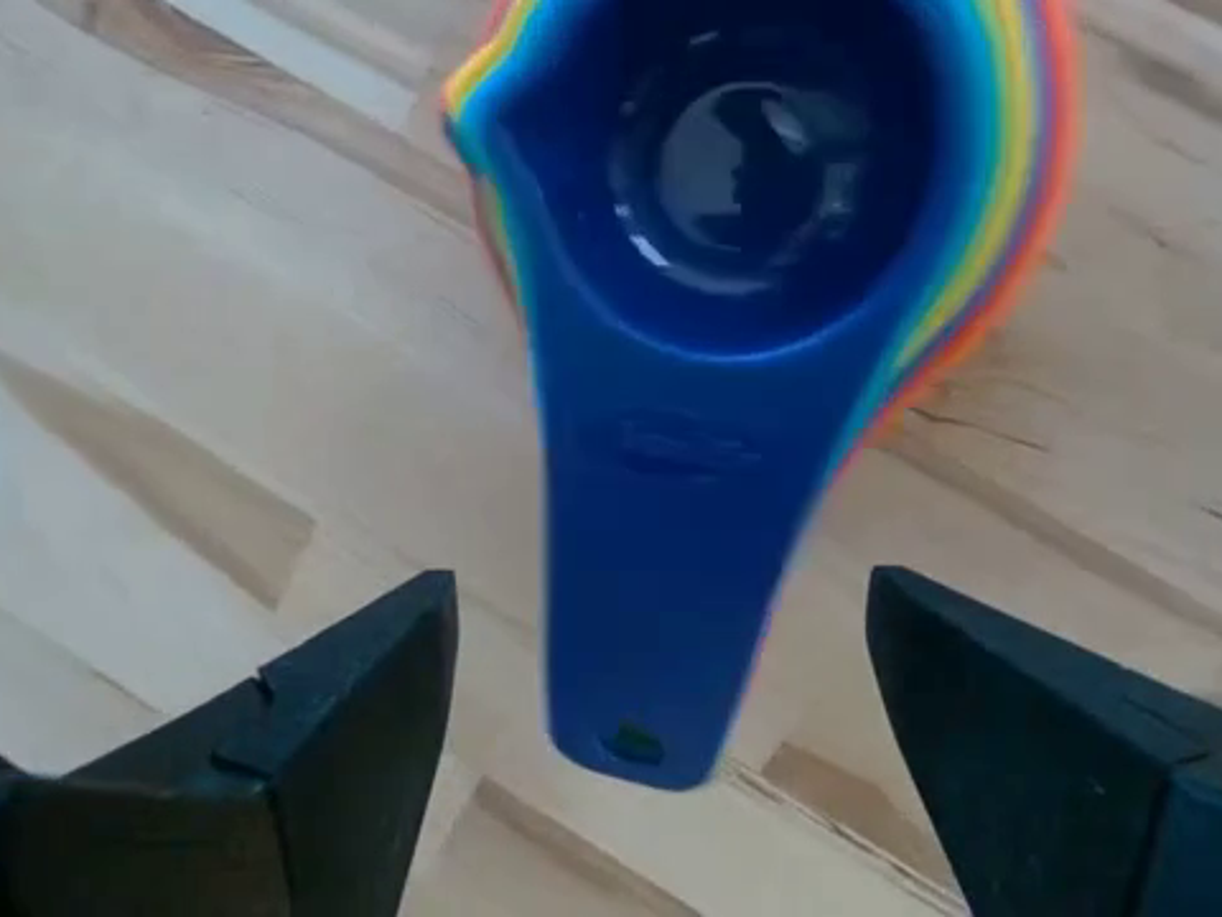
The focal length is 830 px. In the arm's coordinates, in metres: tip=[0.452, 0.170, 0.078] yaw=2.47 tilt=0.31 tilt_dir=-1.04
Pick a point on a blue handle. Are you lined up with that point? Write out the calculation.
Blue handle: at (668, 587)
Spot straight below the gripper: (693, 572)
Offset right in the picture ≈ -0.003 m
Offset up in the picture ≈ -0.002 m
Picture right, in the arm's axes = (cos(yaw), sin(yaw)) = (cos(2.47), sin(2.47)) = (-0.783, 0.622)
Picture up, in the arm's axes = (-sin(yaw), cos(yaw)) = (-0.622, -0.783)
Move = offset right × picture right + offset up × picture up = -0.003 × (-0.783, 0.622) + (-0.002) × (-0.622, -0.783) = (0.004, 0.000) m
Goal = tip + move = (0.452, 0.170) + (0.004, 0.000) = (0.456, 0.170) m
Length of the move = √(0.004² + 0.000²) = 0.004 m
Lined up (within 0.02 m)? 0.004 < 0.02, so yes
